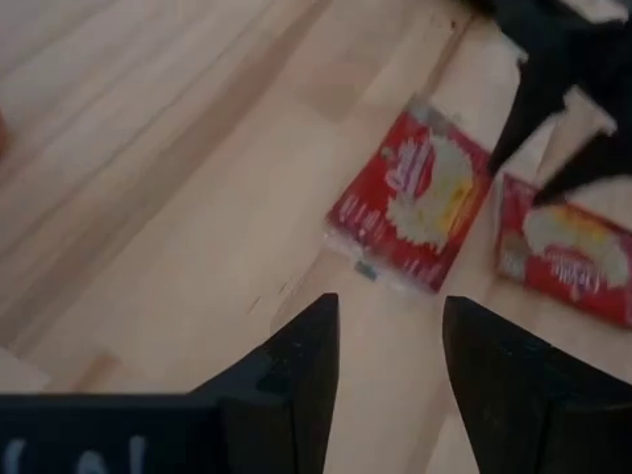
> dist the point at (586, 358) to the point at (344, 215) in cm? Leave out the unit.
25.5
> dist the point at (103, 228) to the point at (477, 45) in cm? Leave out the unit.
45.8
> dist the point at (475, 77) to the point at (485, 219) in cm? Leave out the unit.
19.2
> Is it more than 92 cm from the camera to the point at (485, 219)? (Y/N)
N
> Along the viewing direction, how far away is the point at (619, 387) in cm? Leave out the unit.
5.8
